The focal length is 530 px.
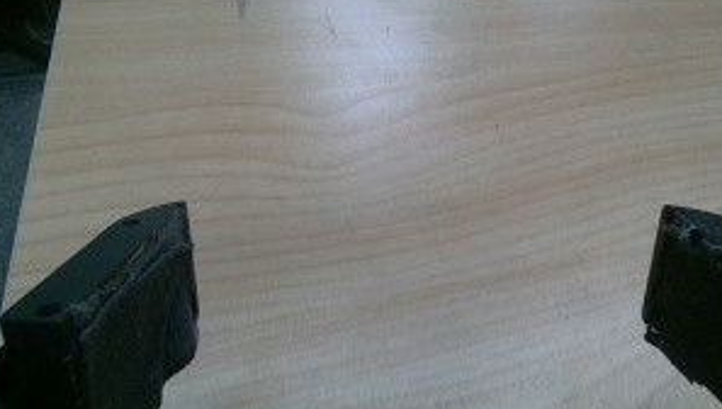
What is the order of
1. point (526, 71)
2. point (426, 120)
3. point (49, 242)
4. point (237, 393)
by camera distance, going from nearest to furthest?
point (237, 393) → point (49, 242) → point (426, 120) → point (526, 71)

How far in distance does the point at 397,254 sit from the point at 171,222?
0.236 feet

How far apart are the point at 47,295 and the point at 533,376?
4.07 inches

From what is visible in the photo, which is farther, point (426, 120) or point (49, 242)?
point (426, 120)

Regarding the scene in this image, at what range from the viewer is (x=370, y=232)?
0.15m

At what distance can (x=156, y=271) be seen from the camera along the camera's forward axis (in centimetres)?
7.9

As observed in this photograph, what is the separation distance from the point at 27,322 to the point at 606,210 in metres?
0.15

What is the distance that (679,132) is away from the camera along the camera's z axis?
0.609 feet

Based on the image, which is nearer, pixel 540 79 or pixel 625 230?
pixel 625 230

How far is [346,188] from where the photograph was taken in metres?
0.16

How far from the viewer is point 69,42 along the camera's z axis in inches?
7.82

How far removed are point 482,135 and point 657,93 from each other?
0.08 metres

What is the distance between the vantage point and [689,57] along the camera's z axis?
218 mm

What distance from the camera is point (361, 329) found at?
129mm

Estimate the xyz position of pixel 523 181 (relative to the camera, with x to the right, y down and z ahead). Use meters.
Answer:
(0.051, -0.007, 0.165)

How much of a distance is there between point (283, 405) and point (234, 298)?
31 millimetres

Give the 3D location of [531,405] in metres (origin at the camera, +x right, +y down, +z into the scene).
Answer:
(0.039, 0.046, 0.119)

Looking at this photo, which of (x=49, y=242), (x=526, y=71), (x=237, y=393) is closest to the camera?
(x=237, y=393)

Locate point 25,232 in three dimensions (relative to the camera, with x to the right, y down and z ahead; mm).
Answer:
(-91, 8, 143)

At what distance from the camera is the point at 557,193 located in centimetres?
16.3

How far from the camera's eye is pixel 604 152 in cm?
17.6

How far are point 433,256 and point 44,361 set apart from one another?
0.10m

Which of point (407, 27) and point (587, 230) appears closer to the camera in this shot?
point (587, 230)
